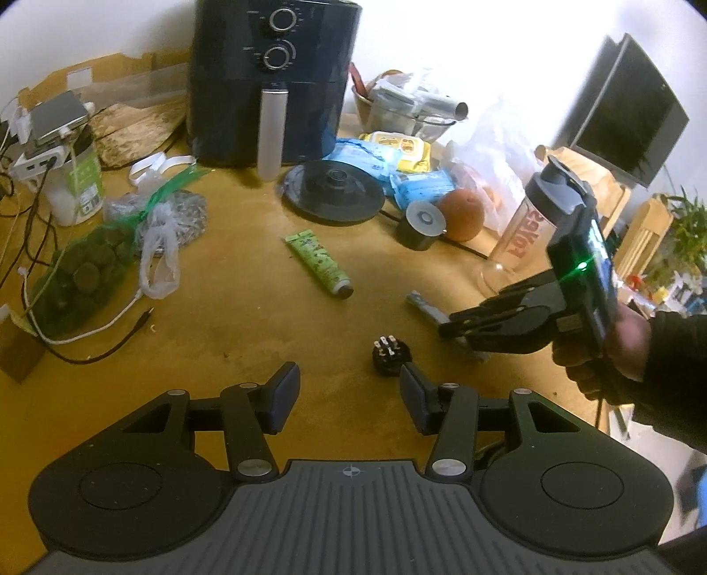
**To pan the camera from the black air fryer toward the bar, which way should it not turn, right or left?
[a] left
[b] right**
[a] left

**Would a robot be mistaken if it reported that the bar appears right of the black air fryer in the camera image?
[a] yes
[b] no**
[b] no

